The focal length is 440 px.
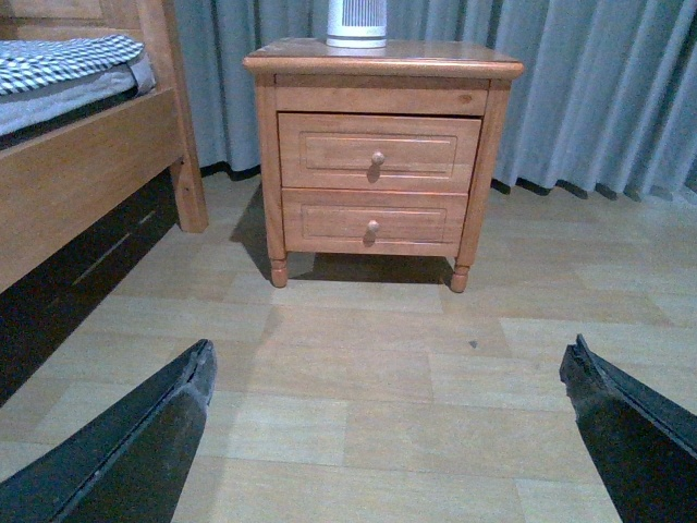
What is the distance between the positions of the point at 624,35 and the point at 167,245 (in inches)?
53.42

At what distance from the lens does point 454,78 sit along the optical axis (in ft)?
2.388

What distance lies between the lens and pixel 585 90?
1244 mm

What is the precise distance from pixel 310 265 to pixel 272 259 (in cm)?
17.9

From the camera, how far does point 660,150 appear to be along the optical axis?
1.308 m

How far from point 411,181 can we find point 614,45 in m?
0.843

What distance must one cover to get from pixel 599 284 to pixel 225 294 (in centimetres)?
86.1

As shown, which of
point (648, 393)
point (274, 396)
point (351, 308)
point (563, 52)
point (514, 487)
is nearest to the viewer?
point (648, 393)

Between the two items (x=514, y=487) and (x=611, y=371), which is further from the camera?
(x=514, y=487)

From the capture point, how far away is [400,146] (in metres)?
0.794

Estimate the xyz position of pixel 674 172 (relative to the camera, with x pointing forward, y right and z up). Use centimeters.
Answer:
(135.1, 102.5, 29.8)

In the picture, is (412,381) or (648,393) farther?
(412,381)

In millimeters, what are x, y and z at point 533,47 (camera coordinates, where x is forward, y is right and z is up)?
(1173, 504, 600)

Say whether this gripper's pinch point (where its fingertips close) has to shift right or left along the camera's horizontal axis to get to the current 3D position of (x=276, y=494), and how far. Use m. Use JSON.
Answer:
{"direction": "left", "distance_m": 0.105}

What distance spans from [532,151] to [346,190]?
80.8 centimetres

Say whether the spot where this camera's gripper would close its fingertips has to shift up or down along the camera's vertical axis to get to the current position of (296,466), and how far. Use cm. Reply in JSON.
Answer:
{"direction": "down", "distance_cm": 25.8}

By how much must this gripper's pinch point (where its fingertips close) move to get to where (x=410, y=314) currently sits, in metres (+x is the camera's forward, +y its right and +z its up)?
(0.821, 0.122, -0.077)

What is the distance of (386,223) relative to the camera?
0.872 meters

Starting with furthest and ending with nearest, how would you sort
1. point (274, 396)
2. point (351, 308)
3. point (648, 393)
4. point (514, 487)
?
1. point (351, 308)
2. point (274, 396)
3. point (514, 487)
4. point (648, 393)

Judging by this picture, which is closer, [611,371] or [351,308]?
[611,371]

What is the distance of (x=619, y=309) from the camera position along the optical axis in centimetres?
92.9

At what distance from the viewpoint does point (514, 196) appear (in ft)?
4.888

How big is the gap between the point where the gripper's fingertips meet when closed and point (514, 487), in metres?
0.599

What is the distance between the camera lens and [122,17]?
86.8 centimetres

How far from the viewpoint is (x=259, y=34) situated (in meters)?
1.124

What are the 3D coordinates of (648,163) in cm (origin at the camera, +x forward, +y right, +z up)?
(134.2, 93.7, 32.4)

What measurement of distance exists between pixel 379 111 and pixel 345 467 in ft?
1.885
